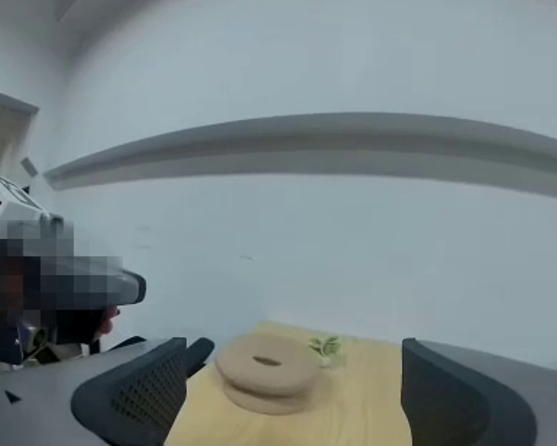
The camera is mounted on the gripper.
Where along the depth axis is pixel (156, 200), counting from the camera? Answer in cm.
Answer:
Approximately 107.6 centimetres
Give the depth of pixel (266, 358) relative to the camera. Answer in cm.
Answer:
Approximately 42.4 centimetres
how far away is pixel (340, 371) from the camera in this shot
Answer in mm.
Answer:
Approximately 506 millimetres
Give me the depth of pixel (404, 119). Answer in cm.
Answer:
Approximately 59.3 centimetres
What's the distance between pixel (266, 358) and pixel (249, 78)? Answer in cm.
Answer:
Approximately 89.9 centimetres
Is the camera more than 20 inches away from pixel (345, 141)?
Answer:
Yes
